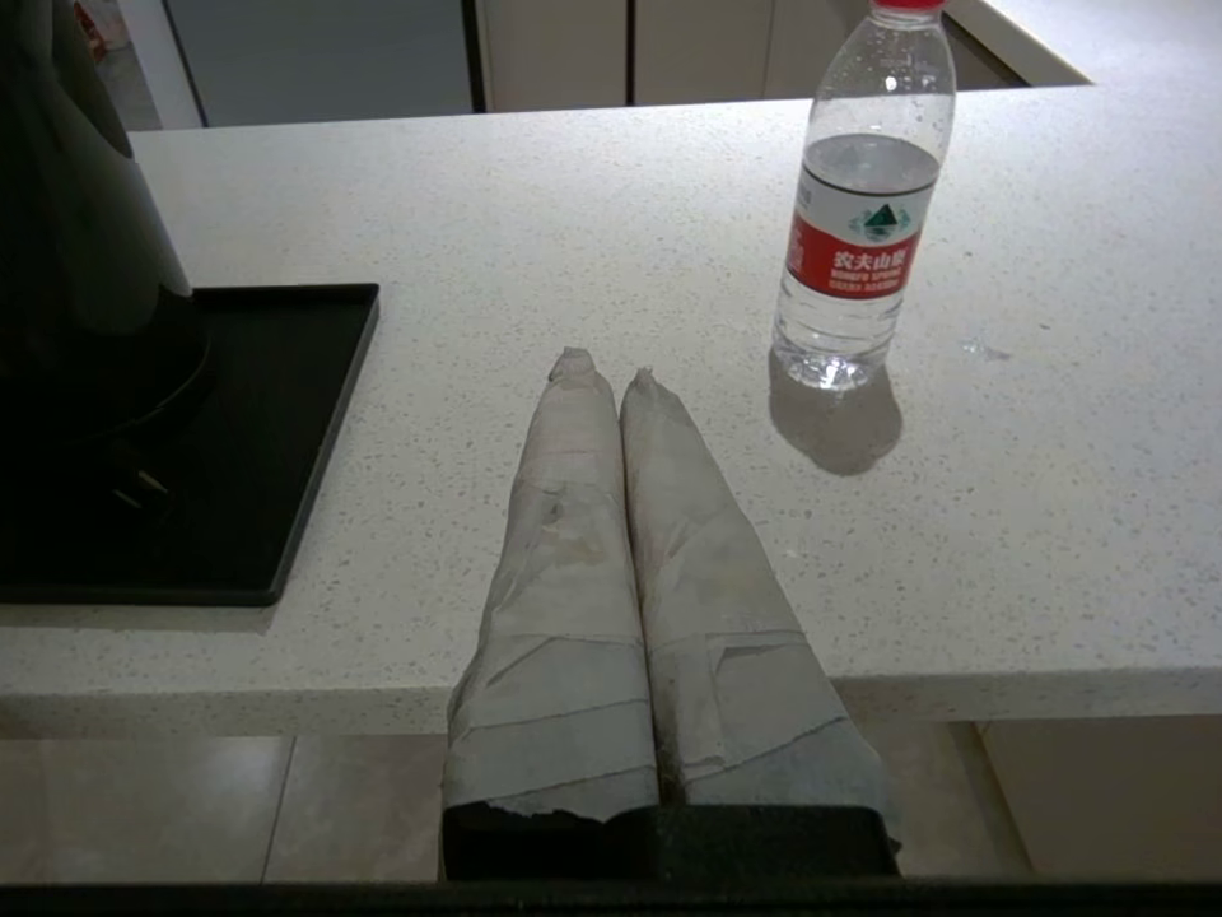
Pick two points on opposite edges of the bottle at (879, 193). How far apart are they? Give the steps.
True size ≈ 5.8 cm
Edge pixels: (799, 176), (927, 204)
Size in pixels = √((927 − 799)² + (204 − 176)²) = 131 px
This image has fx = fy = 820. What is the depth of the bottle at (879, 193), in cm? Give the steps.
Depth = focal length × true size ÷ size in pixels = 820 × 5.8 ÷ 131 = 36.3 cm
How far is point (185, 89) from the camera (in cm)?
160.6
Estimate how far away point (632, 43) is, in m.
1.615
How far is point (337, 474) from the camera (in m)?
0.415
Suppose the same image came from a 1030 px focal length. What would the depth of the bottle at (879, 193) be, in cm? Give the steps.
Depth = focal length × true size ÷ size in pixels = 1030 × 5.8 ÷ 131 = 45.6 cm
